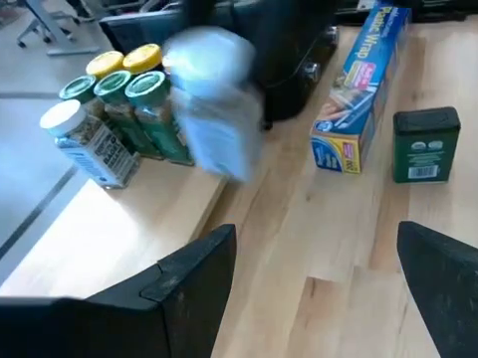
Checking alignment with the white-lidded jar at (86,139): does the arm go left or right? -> left
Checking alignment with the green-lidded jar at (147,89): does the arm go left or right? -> left
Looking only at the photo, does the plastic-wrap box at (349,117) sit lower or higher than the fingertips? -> higher
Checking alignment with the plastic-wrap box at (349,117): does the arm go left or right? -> right
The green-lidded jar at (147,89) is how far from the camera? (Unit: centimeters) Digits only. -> 33.1
